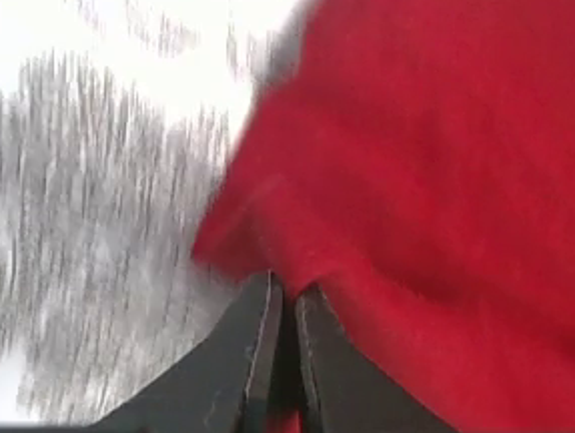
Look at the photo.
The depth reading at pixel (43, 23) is 177 millimetres.
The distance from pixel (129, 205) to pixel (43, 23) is 47 millimetres.
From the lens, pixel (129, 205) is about 194 millimetres away.
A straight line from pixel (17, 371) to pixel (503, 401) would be 143 millimetres long.
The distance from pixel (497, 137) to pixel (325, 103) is 55 millimetres.
